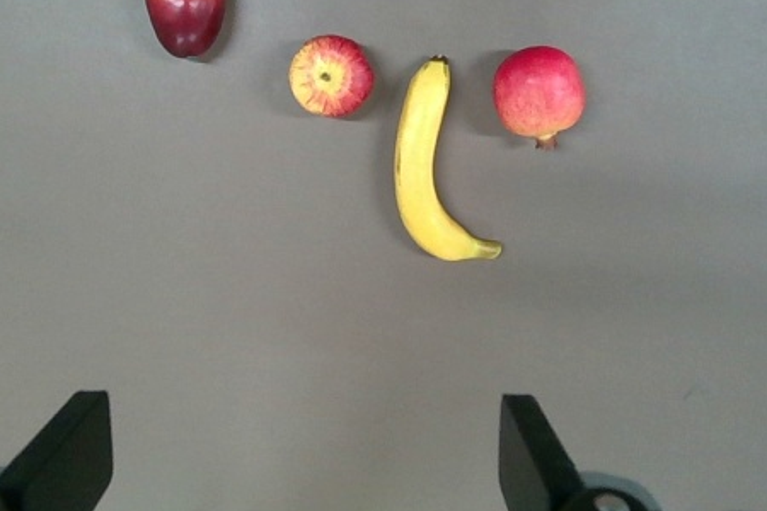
Question: How much more must the gripper move forward for its fingers to be level with the banana in mm? Answer in JSON.
Answer: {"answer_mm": 430}

Question: How far from the tips of my gripper is the apple at pixel column 331, row 77 in mm? Answer in JSON.
Answer: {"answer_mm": 407}

Question: So is the banana left of the fingers, or right of them? Answer in JSON.
Answer: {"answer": "right"}

